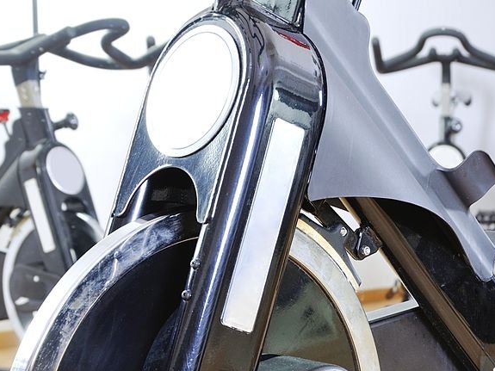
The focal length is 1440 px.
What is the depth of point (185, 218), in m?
2.025
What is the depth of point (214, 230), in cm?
190.8
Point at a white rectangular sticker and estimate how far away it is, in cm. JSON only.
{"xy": [262, 225], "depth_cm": 193.6}
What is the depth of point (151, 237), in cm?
197.5
